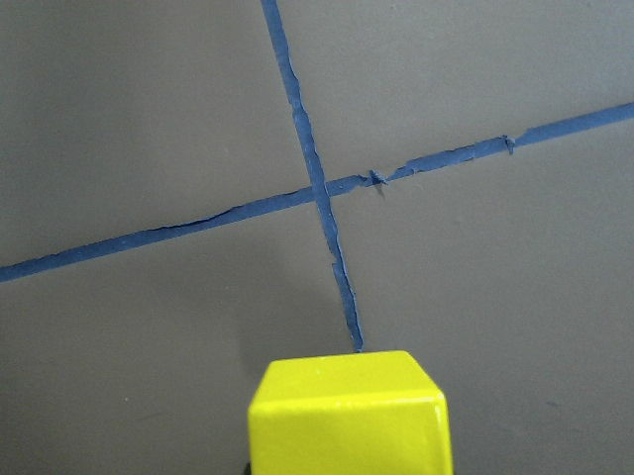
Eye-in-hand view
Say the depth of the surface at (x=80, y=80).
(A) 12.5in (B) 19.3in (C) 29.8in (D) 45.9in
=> A
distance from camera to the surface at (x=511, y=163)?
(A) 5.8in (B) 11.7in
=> B
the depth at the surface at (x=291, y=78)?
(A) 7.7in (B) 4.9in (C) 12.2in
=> C
